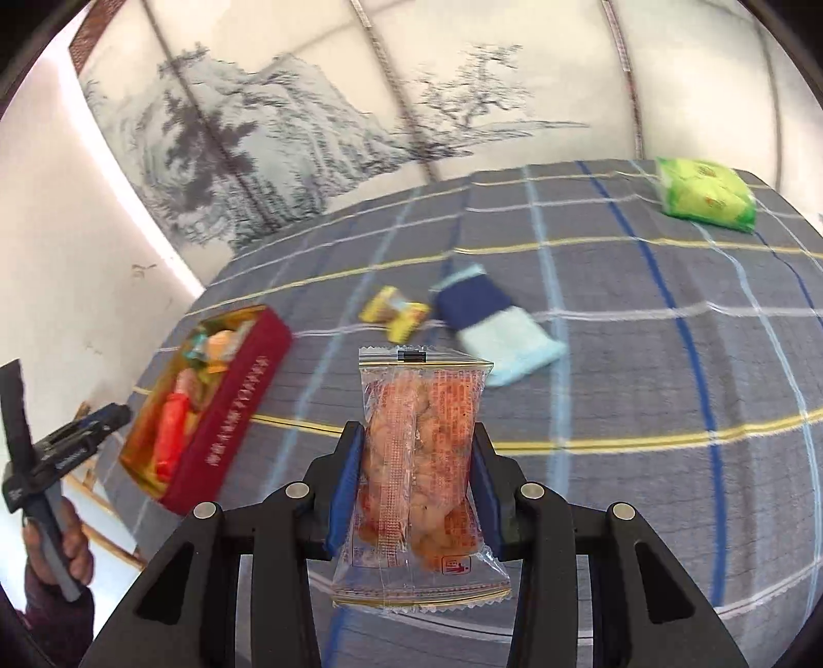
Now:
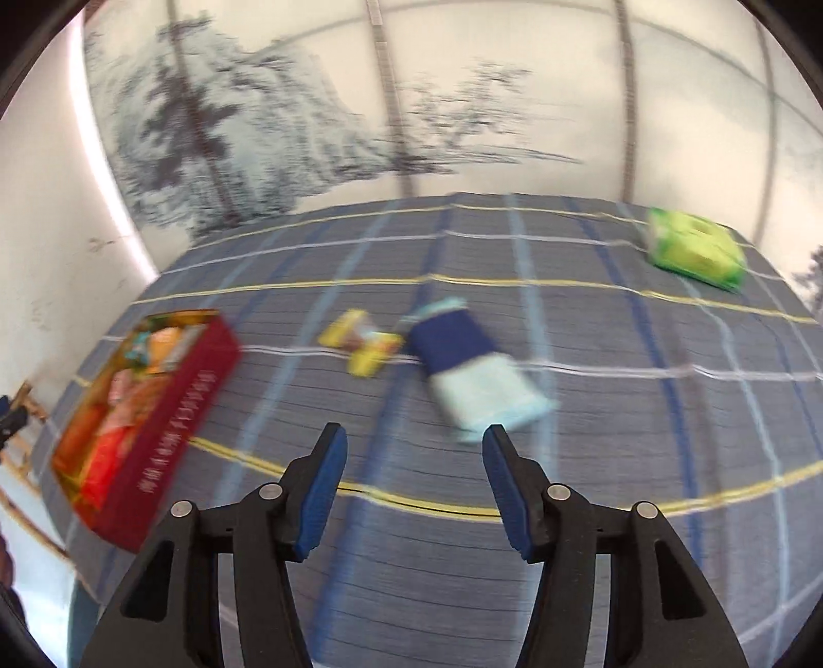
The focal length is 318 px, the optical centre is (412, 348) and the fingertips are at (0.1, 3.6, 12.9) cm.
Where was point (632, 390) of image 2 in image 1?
[644, 331]
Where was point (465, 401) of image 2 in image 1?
[486, 351]
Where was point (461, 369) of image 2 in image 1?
[481, 325]
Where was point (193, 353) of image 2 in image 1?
[248, 344]
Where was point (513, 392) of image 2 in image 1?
[530, 341]
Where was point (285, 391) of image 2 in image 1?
[333, 364]
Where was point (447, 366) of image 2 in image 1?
[469, 324]
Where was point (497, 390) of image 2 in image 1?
[515, 340]
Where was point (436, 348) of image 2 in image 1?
[458, 310]
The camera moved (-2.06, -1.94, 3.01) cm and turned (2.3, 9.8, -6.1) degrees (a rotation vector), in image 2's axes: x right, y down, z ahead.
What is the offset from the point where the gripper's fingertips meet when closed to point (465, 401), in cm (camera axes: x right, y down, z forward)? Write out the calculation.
In image 1: (486, 351)
Lens distortion: small
Without the rotation = (486, 351) rotated by (-2.3, -9.8, 6.1) degrees = (429, 368)
Parallax in x = 429 - 465 = -36 px
Pixels from centre = 429 - 412 = 17 px
Depth = (focal length × move right - pixels from centre × move ahead) / parallax = (318 × (-2.06) - 17 × 3.01) / (-36) = (-655.08 - 51.17) / (-36) = -706.25 / (-36) = 19.6 cm
Right of the camera = (x - centre x) × depth / focal length = (465 - 412) × 19.6 / 318 = 3.3 cm
Down from the camera = (y - centre y) × depth / focal length = (401 - 348) × 19.6 / 318 = 3.3 cm
Offset = (right, down, depth) - fingertips = (3.3, 3.3, 19.6) - (0.1, 3.6, 12.9) = (3.2, -0.3, 6.7) cm
Between the fingers? no
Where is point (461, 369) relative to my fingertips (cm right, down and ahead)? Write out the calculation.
In image 1: (481, 325)
Lens distortion: small
Without the rotation = (481, 325) rotated by (-2.3, -9.8, 6.1) degrees = (427, 343)
Parallax in x = 427 - 461 = -34 px
Pixels from centre = 427 - 412 = 15 px
Depth = (focal length × move right - pixels from centre × move ahead) / parallax = (318 × (-2.06) - 15 × 3.01) / (-34) = (-655.08 - 45.15) / (-34) = -700.23 / (-34) = 20.6 cm
Right of the camera = (x - centre x) × depth / focal length = (461 - 412) × 20.6 / 318 = 3.2 cm
Down from the camera = (y - centre y) × depth / focal length = (369 - 348) × 20.6 / 318 = 1.4 cm
Offset = (right, down, depth) - fingertips = (3.2, 1.4, 20.6) - (0.1, 3.6, 12.9) = (3.1, -2.2, 7.7) cm
Between the fingers? no
